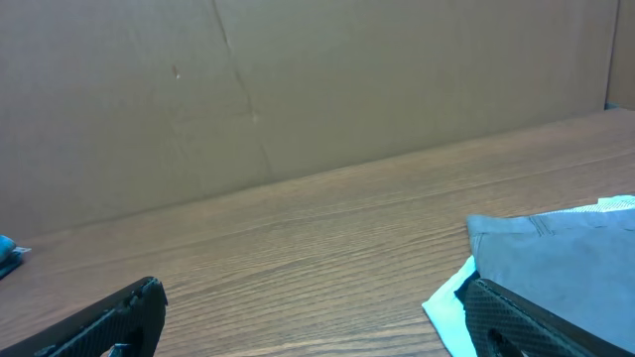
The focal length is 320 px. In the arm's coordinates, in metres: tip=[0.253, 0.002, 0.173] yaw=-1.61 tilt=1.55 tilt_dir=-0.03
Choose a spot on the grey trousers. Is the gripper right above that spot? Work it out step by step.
Grey trousers: pixel (556, 252)
Going straight down, the gripper lands: below the picture
Gap right in the picture ~ 0.190 m
Gap up in the picture ~ 0.167 m
Picture right, in the arm's axes = (cos(yaw), sin(yaw)) = (cos(-1.61), sin(-1.61)) = (-0.039, -0.999)
Picture up, in the arm's axes = (-sin(yaw), cos(yaw)) = (0.999, -0.039)
Move = gap right * picture right + gap up * picture up = 0.190 * (-0.039, -0.999) + 0.167 * (0.999, -0.039) = (0.159, -0.196) m
Goal = tip + move = (0.253, 0.002) + (0.159, -0.196) = (0.412, -0.194) m
Distance to move = sqrt(0.159**2 + (-0.196)**2) = 0.252 m
Lined up (within 0.02 m)? 0.252 >= 0.02, so no
